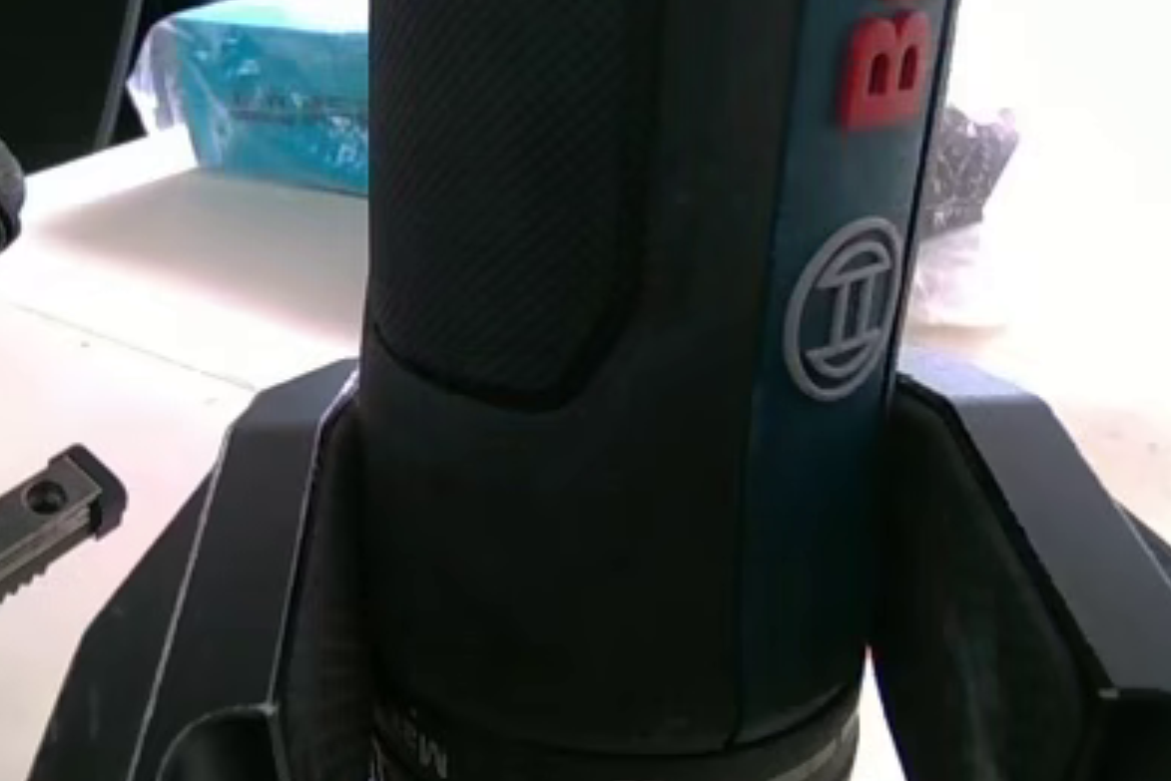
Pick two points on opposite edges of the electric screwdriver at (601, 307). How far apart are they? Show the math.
True size: about 3.3 cm
Edge pixels: (368, 302), (898, 315)
Apparent size = sqrt((898 - 368)^2 + (315 - 302)^2) = 530 px
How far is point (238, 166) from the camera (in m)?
0.67
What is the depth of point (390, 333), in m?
0.08
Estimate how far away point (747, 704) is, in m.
0.08
